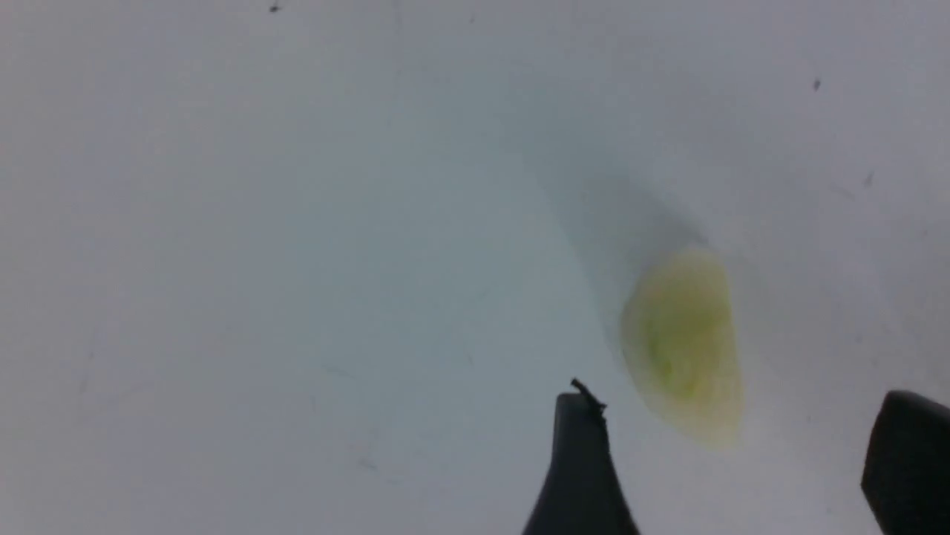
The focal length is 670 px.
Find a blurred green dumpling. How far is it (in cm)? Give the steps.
Pixel: (683, 345)
Edges: (667, 256), (691, 435)
Apparent span = √((691 − 667)² + (435 − 256)²) = 181 px
Actual span ≈ 5.8 cm
Depth = focal length × actual span / apparent span = 670 × 5.8 / 181 = 21.5 cm
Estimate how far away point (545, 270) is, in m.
0.213
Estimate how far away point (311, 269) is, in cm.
20.2
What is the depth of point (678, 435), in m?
0.210
